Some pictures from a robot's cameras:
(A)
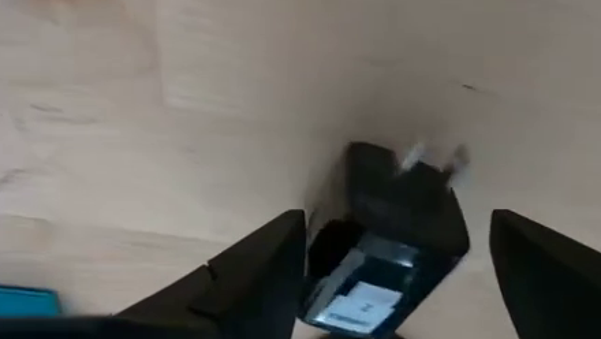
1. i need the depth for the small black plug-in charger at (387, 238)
9.4 centimeters.
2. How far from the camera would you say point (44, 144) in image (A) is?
12.9 centimeters.
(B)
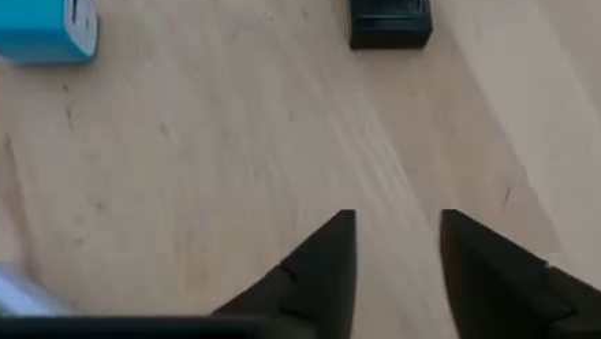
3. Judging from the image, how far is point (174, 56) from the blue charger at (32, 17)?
4.9 centimeters.
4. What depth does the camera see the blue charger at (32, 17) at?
16.6 centimeters.
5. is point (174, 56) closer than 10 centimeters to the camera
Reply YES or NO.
NO.
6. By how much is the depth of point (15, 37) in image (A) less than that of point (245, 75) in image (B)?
7.9 centimeters.
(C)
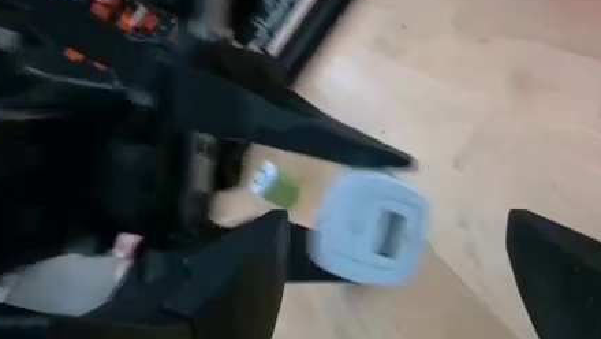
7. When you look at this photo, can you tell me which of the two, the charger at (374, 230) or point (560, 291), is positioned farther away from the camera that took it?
The charger at (374, 230).
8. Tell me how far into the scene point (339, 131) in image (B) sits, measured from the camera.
18.1 centimeters.
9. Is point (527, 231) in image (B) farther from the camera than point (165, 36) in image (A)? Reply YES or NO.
YES.
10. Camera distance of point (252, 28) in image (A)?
10.0 centimeters.
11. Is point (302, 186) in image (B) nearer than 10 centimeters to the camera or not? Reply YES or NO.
NO.
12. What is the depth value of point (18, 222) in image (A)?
15.0 centimeters.
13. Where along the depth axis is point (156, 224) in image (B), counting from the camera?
17.3 centimeters.
